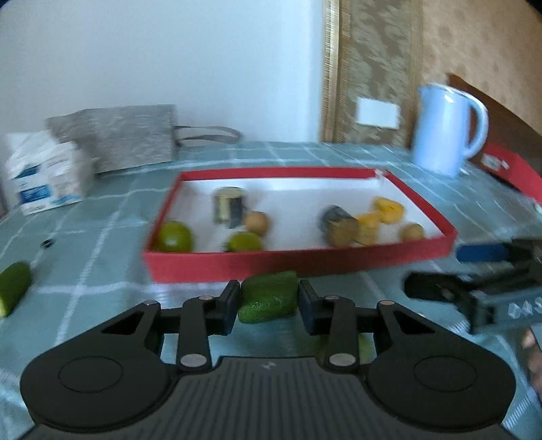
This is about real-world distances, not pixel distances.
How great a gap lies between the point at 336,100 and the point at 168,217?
64.9 cm

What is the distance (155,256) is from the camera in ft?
0.60

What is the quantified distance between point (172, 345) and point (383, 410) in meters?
0.14

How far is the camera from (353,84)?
0.68 meters

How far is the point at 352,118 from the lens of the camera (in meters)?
0.74

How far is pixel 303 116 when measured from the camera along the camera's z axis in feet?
2.62

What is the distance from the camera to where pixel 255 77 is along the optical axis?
0.70m

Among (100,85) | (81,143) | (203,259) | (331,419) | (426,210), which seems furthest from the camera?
(100,85)

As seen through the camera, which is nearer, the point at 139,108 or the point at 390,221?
the point at 390,221

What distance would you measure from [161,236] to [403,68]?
0.93 meters

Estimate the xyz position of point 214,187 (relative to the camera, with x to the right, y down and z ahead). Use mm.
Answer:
(-78, -55, 352)

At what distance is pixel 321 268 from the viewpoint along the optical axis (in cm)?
21.3

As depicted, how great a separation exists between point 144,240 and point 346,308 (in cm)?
23.0

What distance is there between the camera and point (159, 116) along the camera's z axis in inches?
16.84

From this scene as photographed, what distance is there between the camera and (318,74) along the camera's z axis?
67.0 cm

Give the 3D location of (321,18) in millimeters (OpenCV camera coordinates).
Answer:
(160, -629, 568)

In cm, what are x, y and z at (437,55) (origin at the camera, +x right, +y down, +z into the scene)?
(71.5, -72.4, 71.2)

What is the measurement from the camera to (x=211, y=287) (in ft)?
0.67

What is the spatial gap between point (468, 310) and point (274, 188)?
11.90 inches

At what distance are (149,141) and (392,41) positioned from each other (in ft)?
2.71

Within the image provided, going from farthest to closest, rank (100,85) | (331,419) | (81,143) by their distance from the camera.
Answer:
(100,85)
(81,143)
(331,419)

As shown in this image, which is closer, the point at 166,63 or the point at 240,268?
the point at 240,268

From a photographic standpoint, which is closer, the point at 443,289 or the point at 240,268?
the point at 443,289
